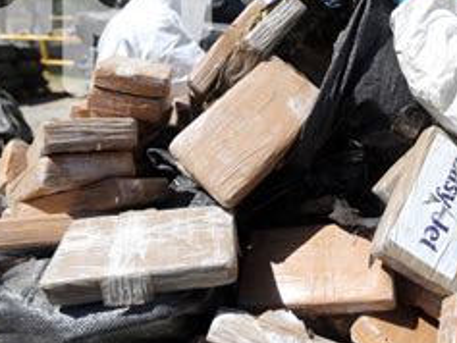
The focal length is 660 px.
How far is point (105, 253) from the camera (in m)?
0.737
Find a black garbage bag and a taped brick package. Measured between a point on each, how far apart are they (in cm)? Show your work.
Black garbage bag: pixel (346, 95), depth ≈ 83.9 cm
Taped brick package: pixel (141, 257), depth ≈ 72.9 cm
Offset across the image ≈ 29.5 cm
Depth offset = 83.9 − 72.9 = 11.0 cm
Distance = √(offset across the image² + depth offset²) = √(29.5² + 11.0²) = 31.5 cm
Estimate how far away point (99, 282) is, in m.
0.705
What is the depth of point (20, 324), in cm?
70.9
